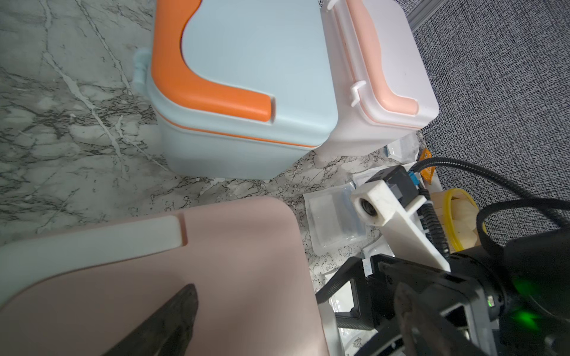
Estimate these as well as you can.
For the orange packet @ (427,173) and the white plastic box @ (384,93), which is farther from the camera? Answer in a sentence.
The orange packet lies farther out.
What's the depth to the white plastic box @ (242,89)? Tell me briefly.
Somewhere near 14.0 centimetres.
